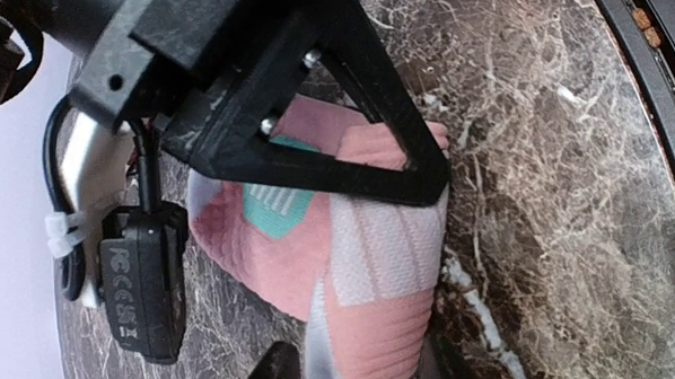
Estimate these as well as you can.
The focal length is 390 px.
Along the gripper's pointing direction, would the pink sock at (347,264) lie beyond a 2 centimetres advance? Reply YES or NO.
YES
